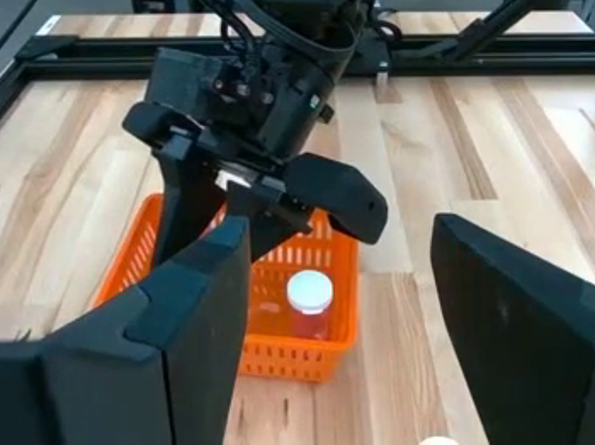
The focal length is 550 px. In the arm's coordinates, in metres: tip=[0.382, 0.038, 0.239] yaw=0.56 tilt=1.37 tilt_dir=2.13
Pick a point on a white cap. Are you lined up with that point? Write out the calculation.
White cap: pixel (310, 289)
Going straight down, the gripper lands: below the image
Offset right in the image ≈ -0.005 m
Offset up in the image ≈ 0.145 m
Image right, in the arm's axes = (cos(yaw), sin(yaw)) = (cos(0.56), sin(0.56)) = (0.847, 0.531)
Image up, in the arm's axes = (-sin(yaw), cos(yaw)) = (-0.531, 0.847)
Move = offset right × image right + offset up × image up = -0.005 × (0.847, 0.531) + 0.145 × (-0.531, 0.847) = (-0.081, 0.120) m
Target = tip + move = (0.382, 0.038) + (-0.081, 0.120) = (0.301, 0.158) m
Distance to move = √((-0.081)² + 0.120²) = 0.145 m
Lined up (within 0.02 m)? 0.145 ≥ 0.02, so no
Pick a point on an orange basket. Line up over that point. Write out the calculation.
Orange basket: pixel (283, 357)
Going straight down, the gripper lands: below the image
Offset right in the image ≈ -0.021 m
Offset up in the image ≈ 0.122 m
Image right, in the arm's axes = (cos(yaw), sin(yaw)) = (cos(0.56), sin(0.56)) = (0.847, 0.531)
Image up, in the arm's axes = (-sin(yaw), cos(yaw)) = (-0.531, 0.847)
Move = offset right × image right + offset up × image up = -0.021 × (0.847, 0.531) + 0.122 × (-0.531, 0.847) = (-0.083, 0.092) m
Target = tip + move = (0.382, 0.038) + (-0.083, 0.092) = (0.299, 0.130) m
Distance to move = √((-0.083)² + 0.092²) = 0.124 m
Lined up already (within 0.02 m)? 0.124 ≥ 0.02, so no
